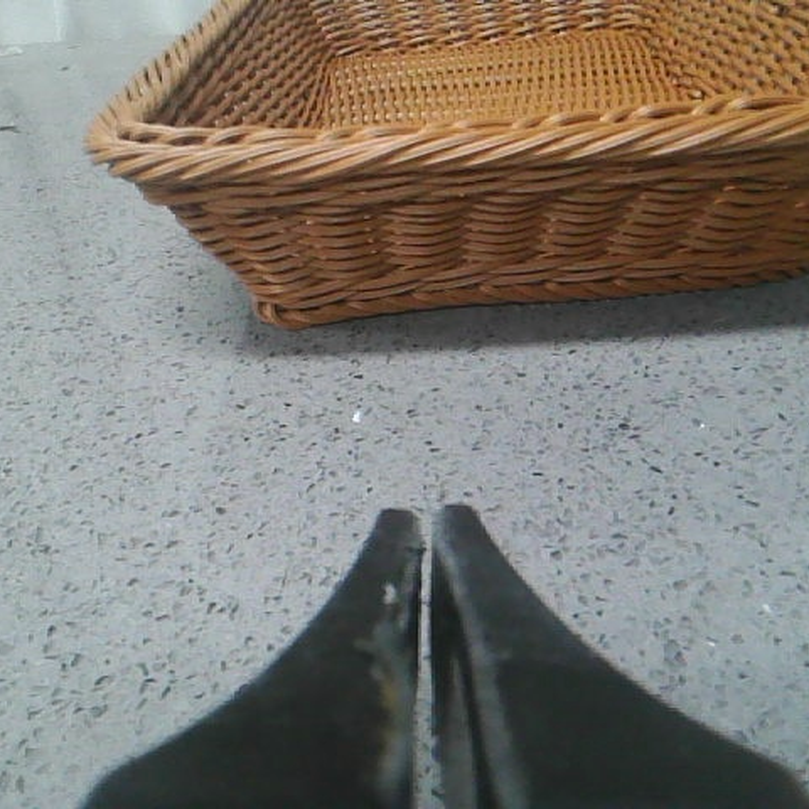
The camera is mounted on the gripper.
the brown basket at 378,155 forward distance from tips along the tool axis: 4 inches
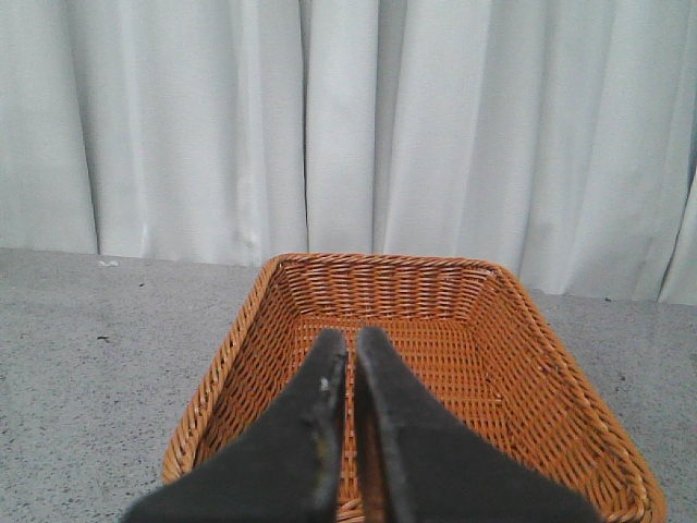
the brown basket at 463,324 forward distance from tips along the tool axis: 15 inches
